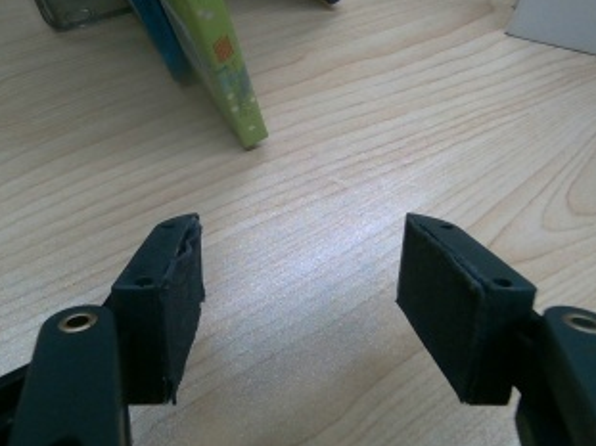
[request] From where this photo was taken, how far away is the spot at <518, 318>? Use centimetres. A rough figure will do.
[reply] 7
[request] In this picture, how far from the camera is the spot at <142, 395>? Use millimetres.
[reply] 71
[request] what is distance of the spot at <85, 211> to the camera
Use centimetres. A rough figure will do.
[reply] 14
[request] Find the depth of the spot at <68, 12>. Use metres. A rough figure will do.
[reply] 0.20
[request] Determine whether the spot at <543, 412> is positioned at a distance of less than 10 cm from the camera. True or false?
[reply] true
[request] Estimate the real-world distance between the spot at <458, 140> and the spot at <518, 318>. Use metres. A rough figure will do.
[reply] 0.12
